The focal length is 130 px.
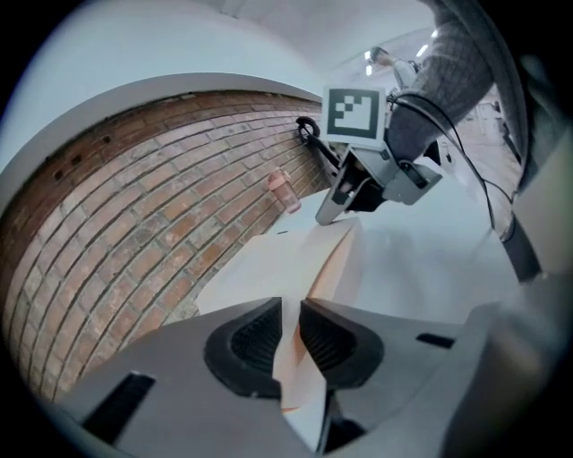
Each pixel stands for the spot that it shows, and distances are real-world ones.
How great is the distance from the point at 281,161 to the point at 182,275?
68.2 centimetres

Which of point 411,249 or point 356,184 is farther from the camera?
point 411,249

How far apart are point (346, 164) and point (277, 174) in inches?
15.42

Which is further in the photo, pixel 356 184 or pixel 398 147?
pixel 356 184

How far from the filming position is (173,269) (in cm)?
30.0

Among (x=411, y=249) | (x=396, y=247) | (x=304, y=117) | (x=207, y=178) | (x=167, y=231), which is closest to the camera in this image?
(x=411, y=249)

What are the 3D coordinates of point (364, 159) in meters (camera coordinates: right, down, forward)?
(0.074, -0.068, 0.111)

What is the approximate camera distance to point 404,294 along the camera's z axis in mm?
144

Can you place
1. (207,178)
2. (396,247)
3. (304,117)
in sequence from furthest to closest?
1. (304,117)
2. (207,178)
3. (396,247)

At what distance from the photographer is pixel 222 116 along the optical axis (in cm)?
46.0

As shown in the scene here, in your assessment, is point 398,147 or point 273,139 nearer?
point 398,147

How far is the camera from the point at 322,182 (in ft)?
3.221

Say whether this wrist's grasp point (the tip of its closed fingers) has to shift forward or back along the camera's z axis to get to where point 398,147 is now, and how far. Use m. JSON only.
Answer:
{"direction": "back", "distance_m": 0.018}

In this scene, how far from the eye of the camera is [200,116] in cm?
38.7

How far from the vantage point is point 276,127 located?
0.702m

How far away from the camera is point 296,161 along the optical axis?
789 mm

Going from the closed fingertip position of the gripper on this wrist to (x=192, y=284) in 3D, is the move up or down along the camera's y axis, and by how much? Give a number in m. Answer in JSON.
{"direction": "down", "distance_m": 0.106}

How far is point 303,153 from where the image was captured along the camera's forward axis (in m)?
0.858

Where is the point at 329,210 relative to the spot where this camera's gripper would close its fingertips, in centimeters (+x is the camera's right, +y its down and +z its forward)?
(5.0, -8.0, 7.4)

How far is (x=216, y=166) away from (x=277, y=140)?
16.93 inches

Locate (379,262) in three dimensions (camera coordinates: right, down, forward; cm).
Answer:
(16.0, 5.8, 20.6)

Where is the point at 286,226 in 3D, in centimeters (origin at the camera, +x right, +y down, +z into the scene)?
(-0.8, -1.1, 49.6)

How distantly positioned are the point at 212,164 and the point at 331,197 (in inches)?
18.14

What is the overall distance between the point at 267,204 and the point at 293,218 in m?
0.142

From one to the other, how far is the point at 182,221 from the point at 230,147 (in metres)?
0.357

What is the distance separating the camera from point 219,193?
1.421 feet

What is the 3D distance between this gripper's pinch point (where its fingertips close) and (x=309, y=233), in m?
0.110
